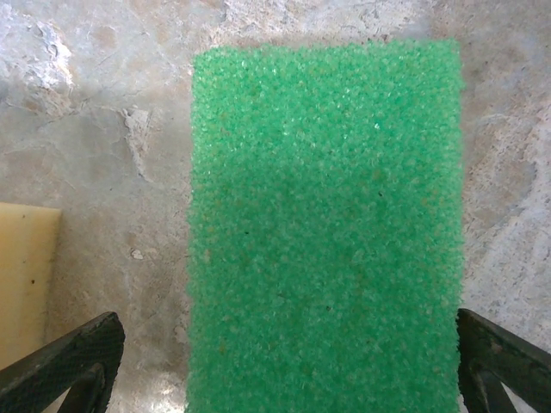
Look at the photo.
Q1. Work out how far the green sponge seen at (324, 224) is from the camera's viewpoint.
A1. around 9.8 cm

Q2. Work out how far the counter seen at (103, 128) is from the camera's viewpoint.
A2. around 11.2 cm

Q3. Work out how far the point at (69, 301) is from the camera's viewpoint.
A3. around 11.1 cm

Q4. Work out how far the point at (23, 372) is from the camera's viewpoint.
A4. around 6.4 cm

Q5. Work out how far the point at (366, 353) is from the camera's viewpoint.
A5. around 9.7 cm

Q6. Work out how far the point at (501, 318) is from the camera's viewpoint.
A6. around 9.5 cm

Q7. Measure how far the green sponge seen at (324, 224) and the counter seen at (103, 128) are from each other.
A7. around 8.0 cm

